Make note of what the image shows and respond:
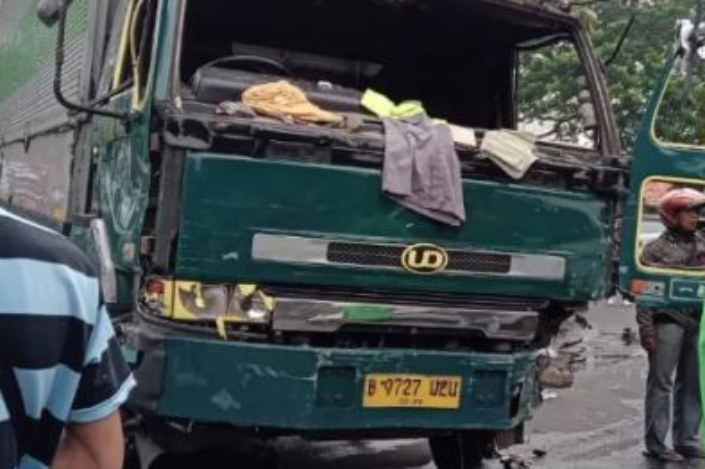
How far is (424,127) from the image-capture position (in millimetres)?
4259

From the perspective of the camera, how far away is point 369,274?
13.7 feet

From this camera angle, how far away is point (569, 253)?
14.9ft

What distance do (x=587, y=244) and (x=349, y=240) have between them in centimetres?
121

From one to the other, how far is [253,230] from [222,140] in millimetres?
380

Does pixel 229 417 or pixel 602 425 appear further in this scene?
pixel 602 425

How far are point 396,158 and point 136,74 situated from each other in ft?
3.98

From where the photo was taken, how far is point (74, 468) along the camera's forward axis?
1.63m

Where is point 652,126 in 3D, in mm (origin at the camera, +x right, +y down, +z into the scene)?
(1703, -615, 5541)

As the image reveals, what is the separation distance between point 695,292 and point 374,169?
260cm

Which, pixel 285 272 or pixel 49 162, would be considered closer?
pixel 285 272

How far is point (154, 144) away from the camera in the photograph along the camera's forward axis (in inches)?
157

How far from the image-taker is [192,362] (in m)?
3.96

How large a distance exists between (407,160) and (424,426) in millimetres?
1186

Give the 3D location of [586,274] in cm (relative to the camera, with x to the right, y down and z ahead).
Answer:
(110, 19, 461)

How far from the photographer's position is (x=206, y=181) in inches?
153

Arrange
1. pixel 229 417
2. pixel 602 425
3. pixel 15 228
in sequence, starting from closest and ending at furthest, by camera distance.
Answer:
pixel 15 228 < pixel 229 417 < pixel 602 425

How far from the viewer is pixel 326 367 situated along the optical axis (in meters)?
4.10

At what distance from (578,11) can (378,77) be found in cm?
128

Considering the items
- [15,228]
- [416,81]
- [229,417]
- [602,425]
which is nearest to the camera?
[15,228]

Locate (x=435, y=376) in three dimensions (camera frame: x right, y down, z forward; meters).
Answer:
(0.37, 0.62, 4.32)

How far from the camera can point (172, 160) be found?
3.95 m

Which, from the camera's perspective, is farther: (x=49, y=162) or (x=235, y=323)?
(x=49, y=162)
